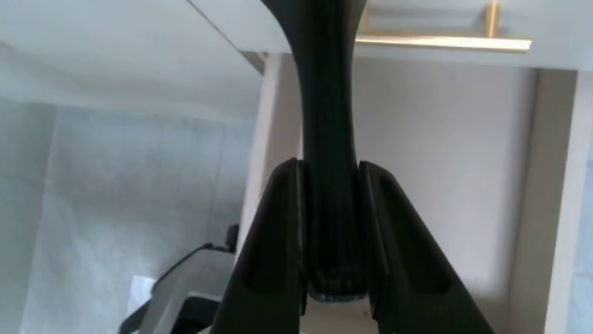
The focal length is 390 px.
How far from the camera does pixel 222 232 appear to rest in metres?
1.065

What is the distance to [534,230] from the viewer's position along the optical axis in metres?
0.477

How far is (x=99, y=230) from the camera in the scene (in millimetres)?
1174

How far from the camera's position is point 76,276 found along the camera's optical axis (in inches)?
46.73

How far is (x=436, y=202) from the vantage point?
0.569 meters

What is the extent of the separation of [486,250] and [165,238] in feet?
2.835

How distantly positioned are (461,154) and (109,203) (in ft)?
3.305

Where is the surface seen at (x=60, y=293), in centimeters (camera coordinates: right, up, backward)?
(-73.3, -39.5, -120.0)

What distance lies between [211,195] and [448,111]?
708mm

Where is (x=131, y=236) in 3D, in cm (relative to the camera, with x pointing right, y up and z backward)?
(-48.4, -20.4, -114.3)

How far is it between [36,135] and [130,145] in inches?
10.05

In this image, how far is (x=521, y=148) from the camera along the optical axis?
0.547m

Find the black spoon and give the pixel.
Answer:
(317, 65)

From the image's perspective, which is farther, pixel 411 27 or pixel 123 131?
pixel 123 131

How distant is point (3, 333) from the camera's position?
108.6 cm

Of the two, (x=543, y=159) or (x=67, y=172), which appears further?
(x=67, y=172)

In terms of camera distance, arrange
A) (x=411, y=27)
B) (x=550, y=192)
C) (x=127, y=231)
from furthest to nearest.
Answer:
(x=127, y=231) > (x=550, y=192) > (x=411, y=27)

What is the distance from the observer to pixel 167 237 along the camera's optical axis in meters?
1.111
